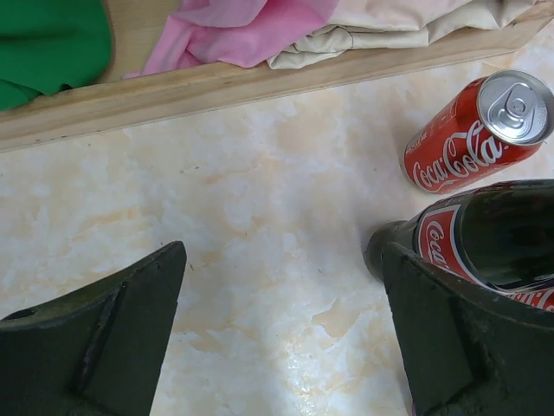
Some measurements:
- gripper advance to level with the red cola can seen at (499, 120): 0.10 m
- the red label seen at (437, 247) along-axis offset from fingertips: 0.02 m
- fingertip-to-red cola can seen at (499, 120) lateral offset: right 0.14 m
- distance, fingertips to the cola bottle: 0.09 m
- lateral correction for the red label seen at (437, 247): right
